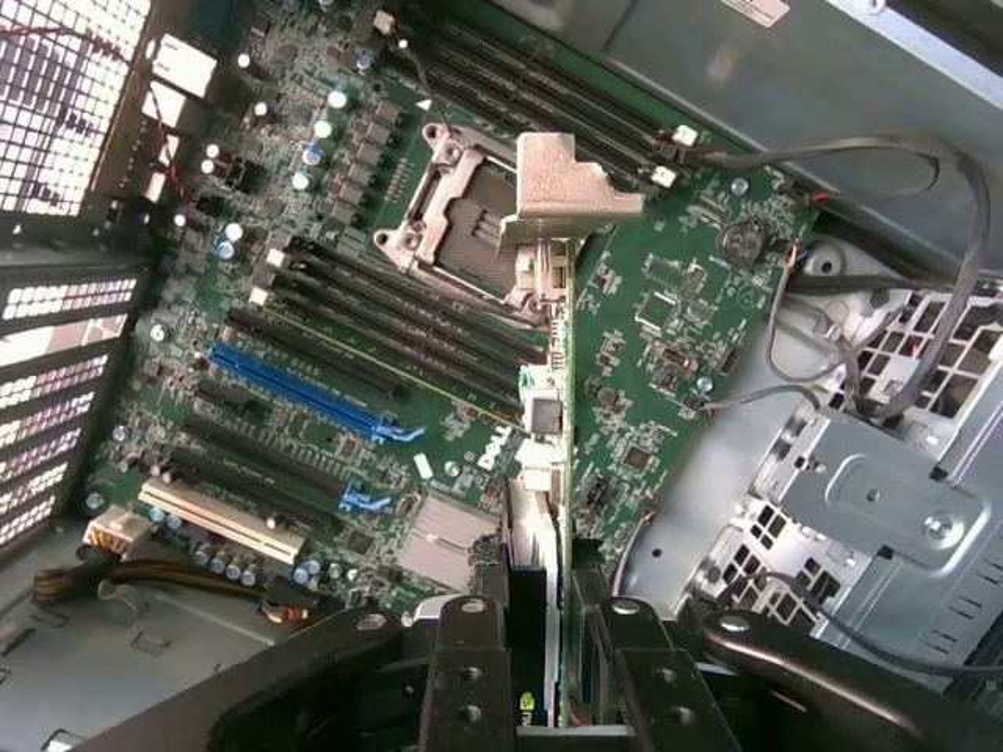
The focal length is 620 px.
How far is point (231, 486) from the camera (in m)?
0.324
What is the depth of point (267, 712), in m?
0.081
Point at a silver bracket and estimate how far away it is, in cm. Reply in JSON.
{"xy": [854, 484], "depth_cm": 25.4}
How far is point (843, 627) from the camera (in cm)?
26.5
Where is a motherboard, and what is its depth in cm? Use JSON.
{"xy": [336, 398], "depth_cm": 32.0}
